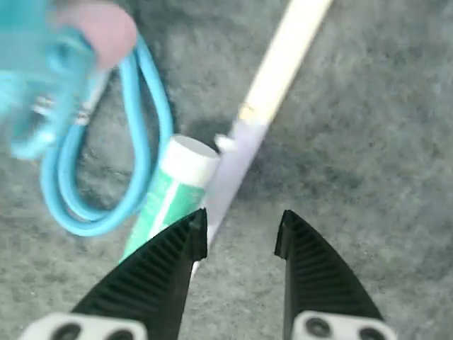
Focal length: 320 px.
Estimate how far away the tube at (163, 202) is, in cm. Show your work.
Actual size ≈ 1.9 cm
Endpoints: (147, 195), (189, 213)
Apparent size = sqrt((189 - 147)^2 + (213 - 195)^2) = 46 px
Depth = focal length * actual size / apparent size = 320 * 1.9 / 46 = 13.2 cm
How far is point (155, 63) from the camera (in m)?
0.125
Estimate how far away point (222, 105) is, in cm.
12.9
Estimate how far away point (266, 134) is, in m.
0.131
